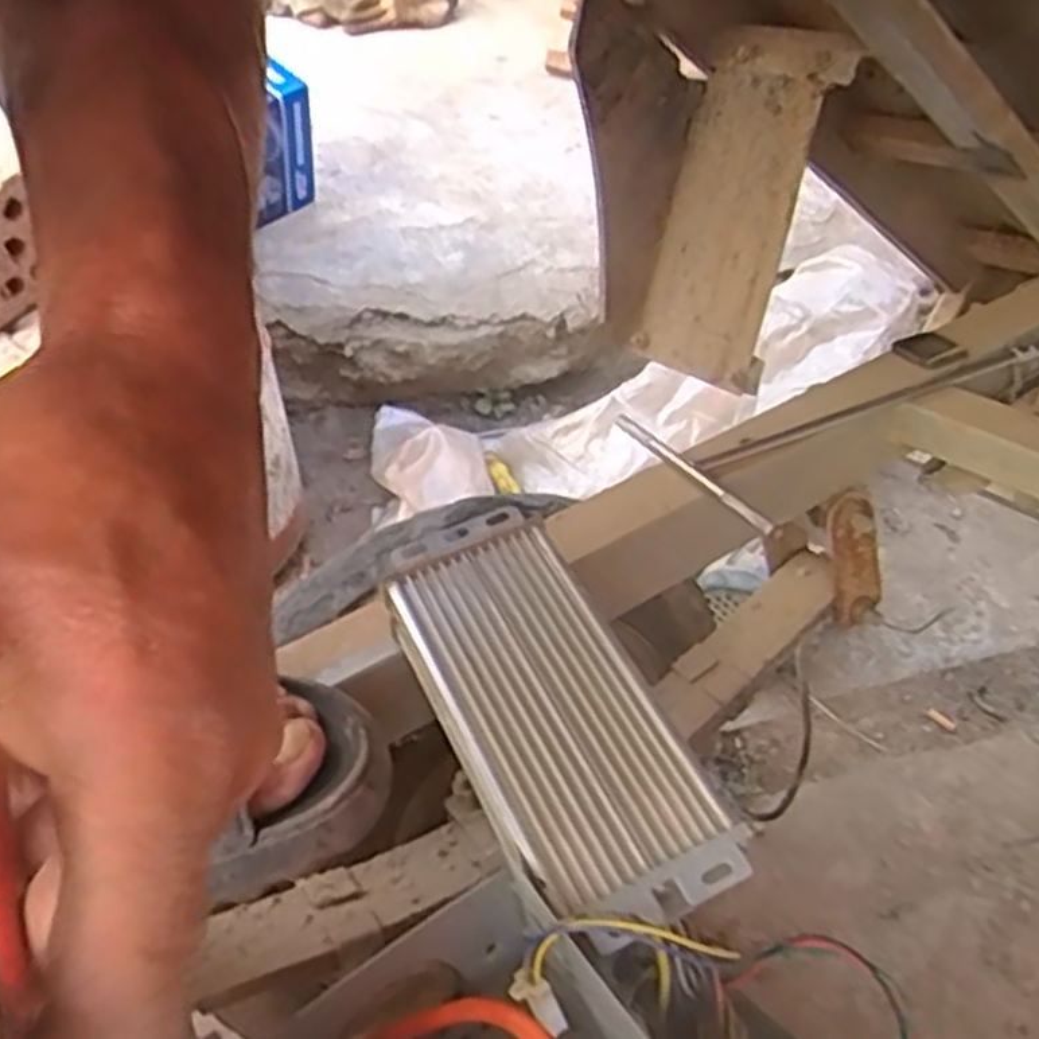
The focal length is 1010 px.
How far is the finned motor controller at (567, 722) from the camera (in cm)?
42.8
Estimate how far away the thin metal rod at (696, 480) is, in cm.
57.6
